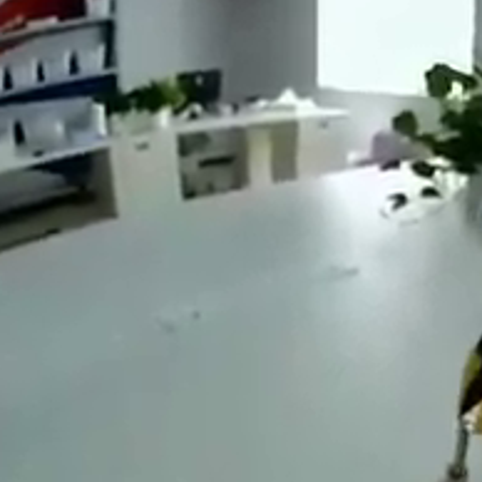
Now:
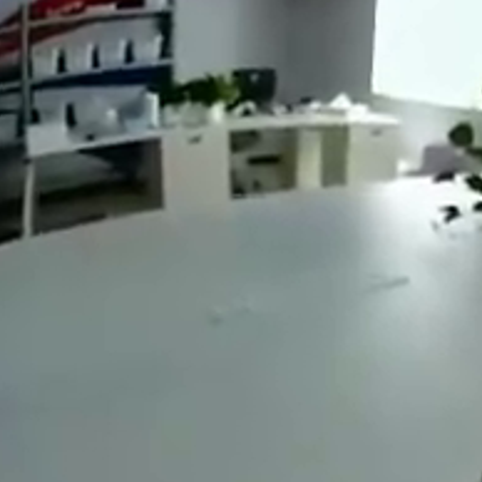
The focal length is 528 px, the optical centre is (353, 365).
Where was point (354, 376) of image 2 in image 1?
[308, 373]
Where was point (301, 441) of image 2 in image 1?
[259, 443]
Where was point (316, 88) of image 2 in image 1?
[262, 85]
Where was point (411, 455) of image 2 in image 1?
[370, 449]
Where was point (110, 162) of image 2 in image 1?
[61, 176]
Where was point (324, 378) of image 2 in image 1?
[278, 378]
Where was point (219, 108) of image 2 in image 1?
[166, 113]
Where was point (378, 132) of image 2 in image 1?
[326, 125]
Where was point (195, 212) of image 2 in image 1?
[147, 219]
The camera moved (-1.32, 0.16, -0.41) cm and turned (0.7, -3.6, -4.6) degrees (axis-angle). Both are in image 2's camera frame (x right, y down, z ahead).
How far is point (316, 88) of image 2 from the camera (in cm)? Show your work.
In image 1: (262, 85)
Lens distortion: too large to triangulate
Estimated depth ~ 486.7 cm
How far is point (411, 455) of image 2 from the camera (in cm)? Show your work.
In image 1: (370, 449)
Lens distortion: small
With the camera's turn undone = (370, 449) rotated by (-0.7, 3.6, 4.6) degrees = (396, 458)
Disparity in x = 396 - 411 = -15 px
Pixels from centre = 396 - 353 = 43 px
Depth = (focal length * move right - pixels from centre * move ahead) / disparity = (528 * (-1.32) - 43 * (-0.41)) / (-15) = (-696.96 - (-17.63)) / (-15) = -679.33 / (-15) = 45.3 cm
